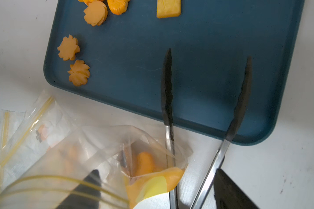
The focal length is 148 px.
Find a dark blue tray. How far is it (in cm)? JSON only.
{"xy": [225, 33], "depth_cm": 20.1}
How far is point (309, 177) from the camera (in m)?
0.170
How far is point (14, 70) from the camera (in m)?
0.319
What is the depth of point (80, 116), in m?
0.262
